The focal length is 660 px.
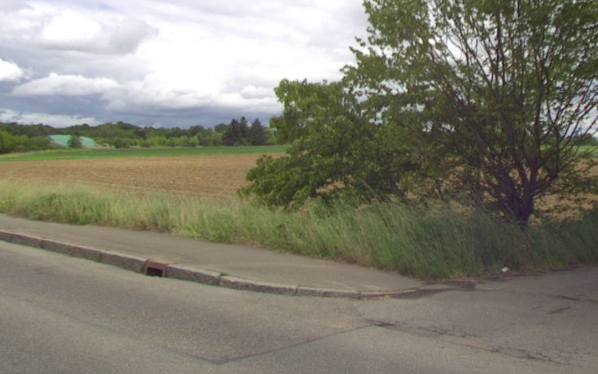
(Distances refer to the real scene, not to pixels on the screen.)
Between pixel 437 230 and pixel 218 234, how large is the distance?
12.4 feet

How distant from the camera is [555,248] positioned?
405 inches

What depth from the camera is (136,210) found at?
13.5 meters

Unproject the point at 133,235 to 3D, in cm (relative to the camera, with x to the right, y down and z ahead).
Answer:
(-289, 82, 1222)

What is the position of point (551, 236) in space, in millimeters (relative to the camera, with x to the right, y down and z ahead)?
(4220, 816, 10774)

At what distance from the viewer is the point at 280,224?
10.5 meters

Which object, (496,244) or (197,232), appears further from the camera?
(197,232)

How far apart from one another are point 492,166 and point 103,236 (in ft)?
27.9

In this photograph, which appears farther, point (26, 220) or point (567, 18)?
point (26, 220)

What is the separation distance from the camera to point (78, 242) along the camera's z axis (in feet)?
36.8

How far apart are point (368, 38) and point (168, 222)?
6.86m

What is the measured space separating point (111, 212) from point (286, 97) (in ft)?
14.2

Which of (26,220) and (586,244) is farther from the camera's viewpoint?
(26,220)

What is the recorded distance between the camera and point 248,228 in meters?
11.1

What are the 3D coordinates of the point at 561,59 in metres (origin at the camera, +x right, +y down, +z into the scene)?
(5.54, -2.60, 13.33)

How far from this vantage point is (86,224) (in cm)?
1413

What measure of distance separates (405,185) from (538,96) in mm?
3719

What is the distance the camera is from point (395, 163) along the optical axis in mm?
15301

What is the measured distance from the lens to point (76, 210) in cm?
1467

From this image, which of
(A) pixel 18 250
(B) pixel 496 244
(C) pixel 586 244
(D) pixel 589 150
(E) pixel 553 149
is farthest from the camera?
(D) pixel 589 150

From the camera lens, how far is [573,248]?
34.6 feet

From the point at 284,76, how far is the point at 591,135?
22.2 ft

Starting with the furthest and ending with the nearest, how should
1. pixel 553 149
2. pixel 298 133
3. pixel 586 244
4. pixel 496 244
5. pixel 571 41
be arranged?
1. pixel 298 133
2. pixel 553 149
3. pixel 571 41
4. pixel 586 244
5. pixel 496 244
